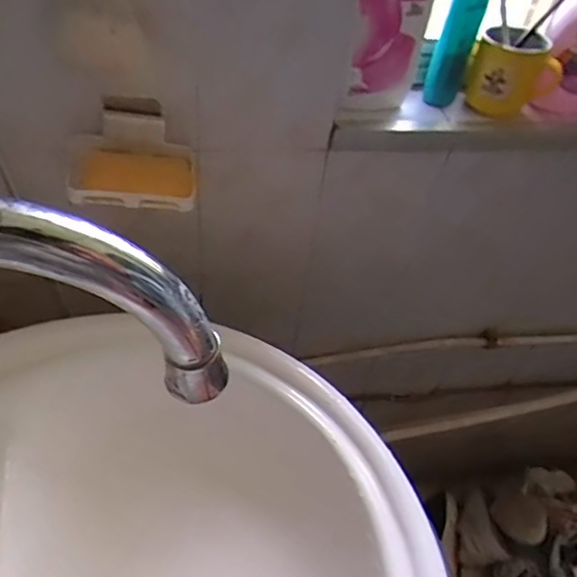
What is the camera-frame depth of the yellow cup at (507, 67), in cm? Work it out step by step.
Opposite edges: (467, 73), (562, 73)
Physical size parallel to the image plane ≈ 11.2 cm
Apparent size = 562 − 467 = 95 px
Focal length ≈ 560 px
Depth = focal length × physical size ÷ apparent size = 560 × 11.2 ÷ 95 = 66.0 cm
